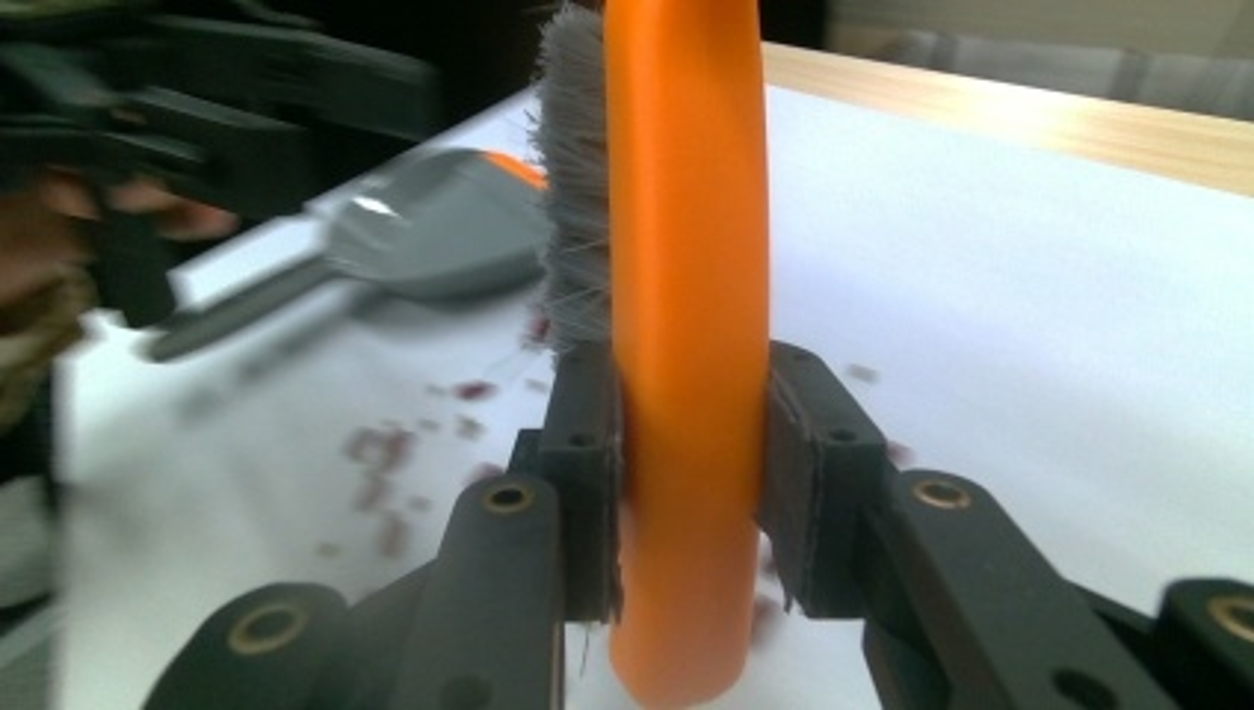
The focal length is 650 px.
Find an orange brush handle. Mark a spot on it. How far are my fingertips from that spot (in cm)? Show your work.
Where the fingertips would meet: at (676, 391), depth ≈ 11.2 cm
Orange brush handle: at (681, 42), depth ≈ 7.8 cm
Forward = object depth - fingertip depth = 7.8 - 11.2 = -3.4 cm
Right of the fingertips ≈ -0.2 cm
Down from the fingertips ≈ -4.4 cm
Distance = sqrt(forward^2 + right^2 + down^2) = sqrt((-3.4)^2 + (-0.2)^2 + (-4.4)^2) = 5.6 cm
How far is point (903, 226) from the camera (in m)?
0.318
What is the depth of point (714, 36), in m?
0.077
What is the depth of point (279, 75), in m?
0.197
